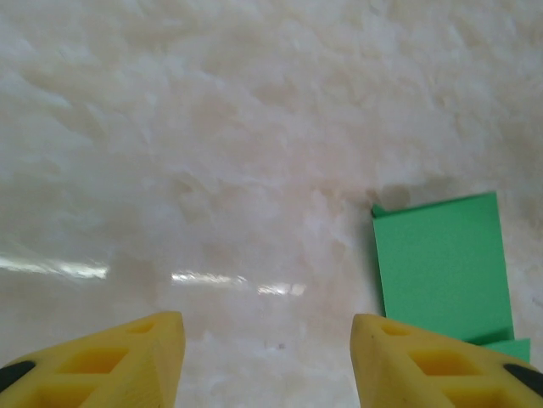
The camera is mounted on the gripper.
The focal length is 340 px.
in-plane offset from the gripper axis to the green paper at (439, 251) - right: 11.5 centimeters, down: 5.2 centimeters
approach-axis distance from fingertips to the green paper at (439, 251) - 11.9 centimeters
